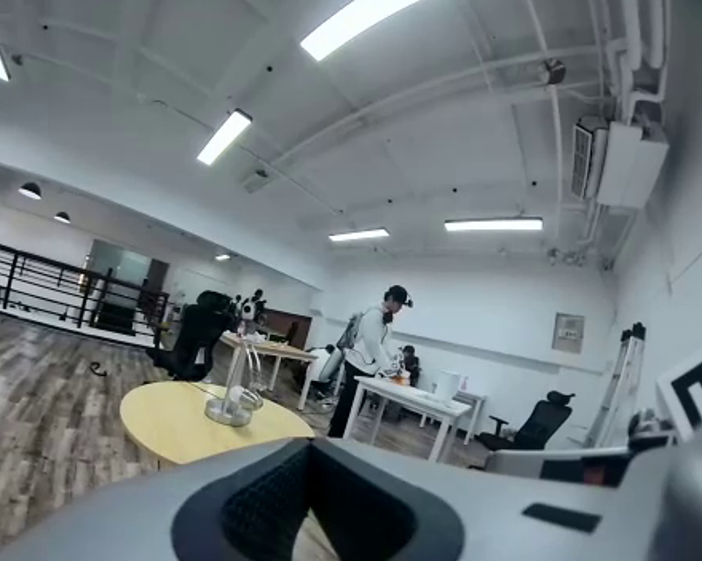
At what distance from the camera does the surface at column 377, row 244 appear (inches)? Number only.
207.9

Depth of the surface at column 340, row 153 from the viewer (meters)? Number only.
3.299

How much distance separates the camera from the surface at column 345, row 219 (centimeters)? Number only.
450.8

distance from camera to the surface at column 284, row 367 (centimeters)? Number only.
526.6

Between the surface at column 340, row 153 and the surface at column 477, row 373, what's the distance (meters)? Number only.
3.886

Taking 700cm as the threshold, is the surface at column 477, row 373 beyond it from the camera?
No

